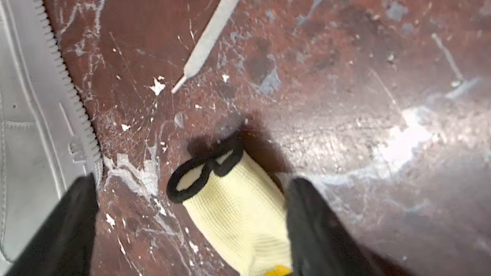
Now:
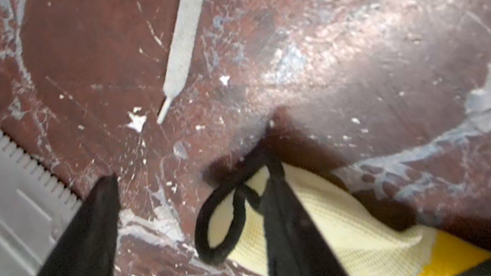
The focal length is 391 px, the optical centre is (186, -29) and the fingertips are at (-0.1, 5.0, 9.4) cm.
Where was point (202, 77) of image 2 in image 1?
[211, 70]
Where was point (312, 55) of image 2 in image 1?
[284, 80]
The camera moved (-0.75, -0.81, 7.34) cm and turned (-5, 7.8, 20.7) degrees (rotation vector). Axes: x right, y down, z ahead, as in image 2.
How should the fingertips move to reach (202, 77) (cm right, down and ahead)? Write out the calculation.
In image 1: (211, 70)
Lens distortion: small
Without the rotation = (211, 70) rotated by (5, -7.8, -20.7) degrees = (185, 29)
Shift in y = 29 - 77 = -48 px
Pixels from centre = 29 - (-29) = 58 px
Depth = (focal length * move down - pixels from centre * move ahead) / shift = (391 * (-0.81) - 58 * 7.34) / (-48) = (-316.71 - 425.72) / (-48) = -742.43 / (-48) = 15.5 cm
Right of the camera: about 0.6 cm
Down from the camera: about 3.9 cm
From the fingertips = (right, down, depth) - fingertips = (0.6, 3.9, 15.5) - (-0.1, 5.0, 9.4) = (0.7, -1.1, 6.1) cm
If I closed now, would that point be between the fingertips? no
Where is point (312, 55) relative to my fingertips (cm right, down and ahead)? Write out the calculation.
In image 1: (284, 80)
Lens distortion: small
Without the rotation = (284, 80) rotated by (5, -7.8, -20.7) degrees = (253, 12)
Shift in x = 253 - 312 = -59 px
Pixels from centre = 253 - 186 = 67 px
Depth = (focal length * move right - pixels from centre * move ahead) / shift = (391 * (-0.75) - 67 * 7.34) / (-59) = (-293.25 - 491.78) / (-59) = -785.03 / (-59) = 13.3 cm
Right of the camera: about 4.3 cm
Down from the camera: about 2.7 cm
From the fingertips = (right, down, depth) - fingertips = (4.3, 2.7, 13.3) - (-0.1, 5.0, 9.4) = (4.4, -2.3, 3.9) cm
If I closed now, would that point be between the fingertips? no
